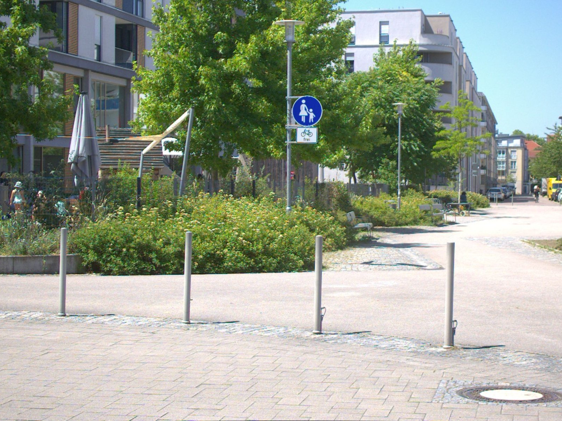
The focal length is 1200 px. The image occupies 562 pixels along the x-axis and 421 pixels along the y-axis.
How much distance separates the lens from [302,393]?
28.8 ft

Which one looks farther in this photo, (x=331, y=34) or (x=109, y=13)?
(x=109, y=13)

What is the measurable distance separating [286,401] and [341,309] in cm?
570

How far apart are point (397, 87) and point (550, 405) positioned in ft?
191

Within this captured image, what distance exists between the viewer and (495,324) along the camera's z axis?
12898 mm

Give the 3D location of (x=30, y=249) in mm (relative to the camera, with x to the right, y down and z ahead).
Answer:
(-3968, 616, 19091)

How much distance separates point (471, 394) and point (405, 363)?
161cm

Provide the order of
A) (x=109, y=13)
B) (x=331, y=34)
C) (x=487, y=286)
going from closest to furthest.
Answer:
(x=487, y=286), (x=331, y=34), (x=109, y=13)

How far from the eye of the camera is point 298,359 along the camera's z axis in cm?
1046

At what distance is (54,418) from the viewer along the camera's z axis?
7856 millimetres

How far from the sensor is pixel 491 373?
9.78 meters

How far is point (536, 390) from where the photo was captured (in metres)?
8.96

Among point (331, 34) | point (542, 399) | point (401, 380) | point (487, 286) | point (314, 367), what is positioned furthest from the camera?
point (331, 34)

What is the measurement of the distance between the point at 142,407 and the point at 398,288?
359 inches

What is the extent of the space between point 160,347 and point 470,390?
3363mm

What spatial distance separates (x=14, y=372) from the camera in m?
9.79

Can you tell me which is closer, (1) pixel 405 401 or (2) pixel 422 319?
(1) pixel 405 401

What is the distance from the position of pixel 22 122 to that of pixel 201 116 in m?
5.11

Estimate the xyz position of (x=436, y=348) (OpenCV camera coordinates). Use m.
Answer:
(1.43, 1.26, 11.09)

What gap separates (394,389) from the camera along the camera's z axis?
29.2 ft

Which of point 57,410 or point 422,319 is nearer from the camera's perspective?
point 57,410

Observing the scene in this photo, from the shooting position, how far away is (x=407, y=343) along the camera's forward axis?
37.5 ft

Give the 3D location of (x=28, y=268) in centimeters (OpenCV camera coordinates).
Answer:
(-395, 90, 1889)
